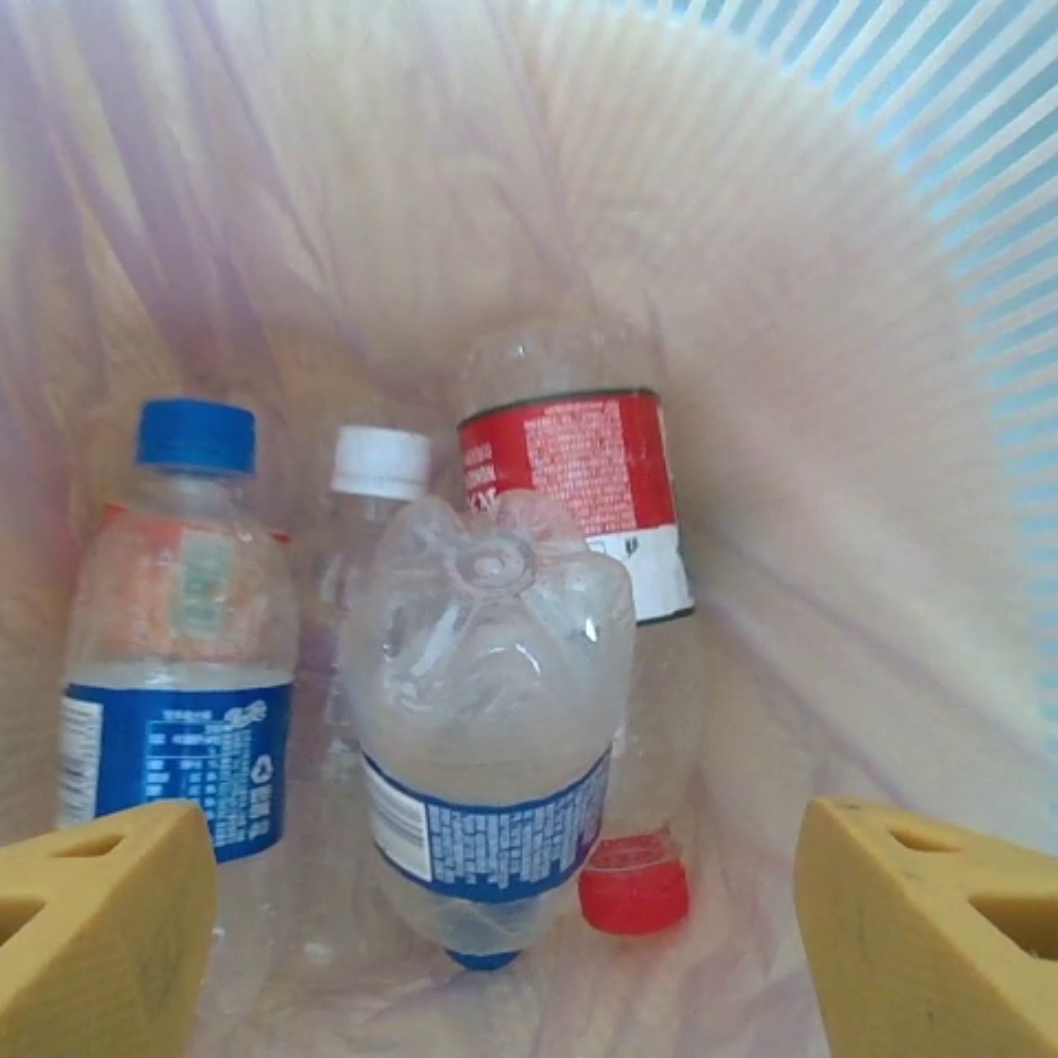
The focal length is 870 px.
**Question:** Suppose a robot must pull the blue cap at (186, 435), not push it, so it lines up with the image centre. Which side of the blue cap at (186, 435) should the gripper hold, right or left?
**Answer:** right

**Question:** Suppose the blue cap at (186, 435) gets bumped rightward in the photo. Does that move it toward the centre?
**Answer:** yes

